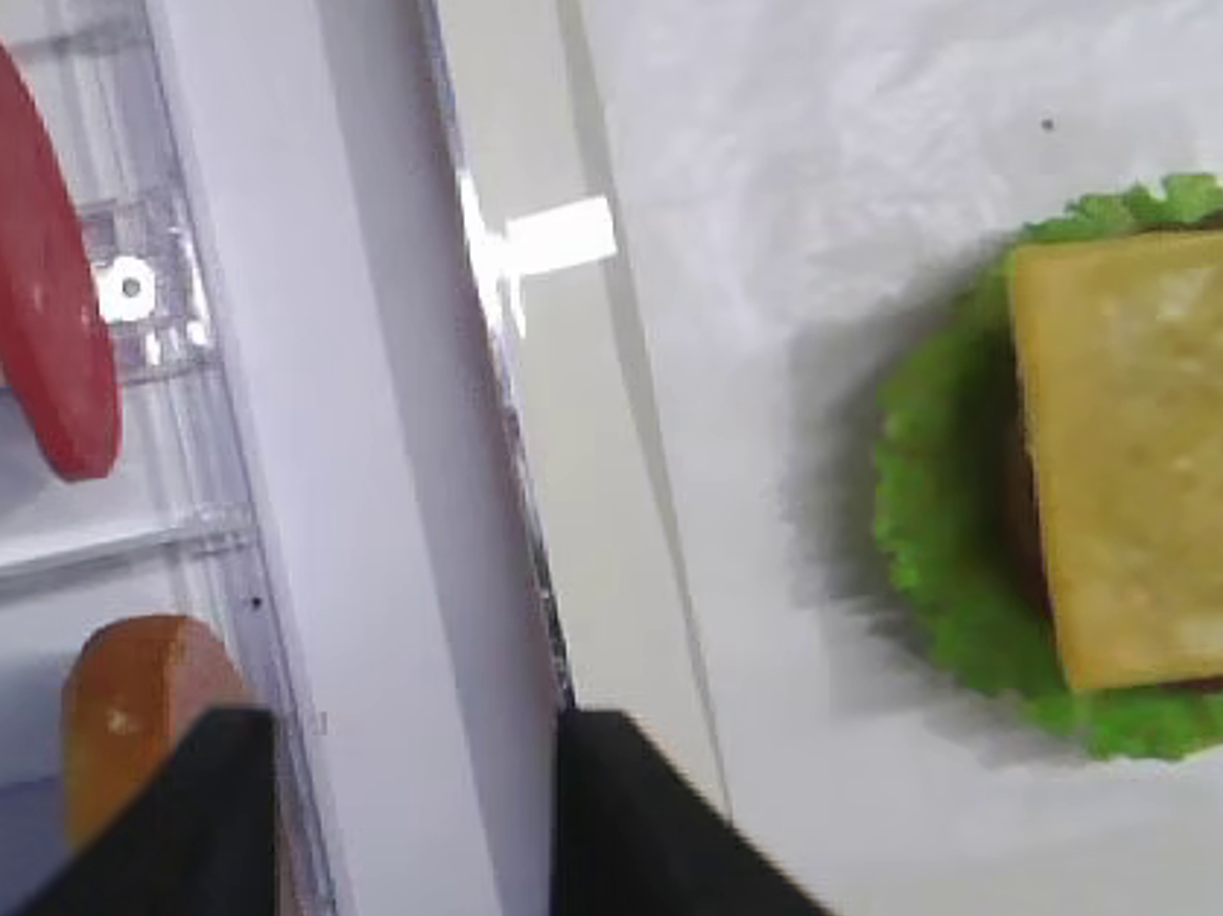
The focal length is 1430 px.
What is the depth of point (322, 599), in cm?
31.3
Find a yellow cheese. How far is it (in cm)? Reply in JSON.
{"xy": [1177, 351], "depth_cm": 26.5}
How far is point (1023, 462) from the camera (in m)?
0.276
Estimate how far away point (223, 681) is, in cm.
27.6
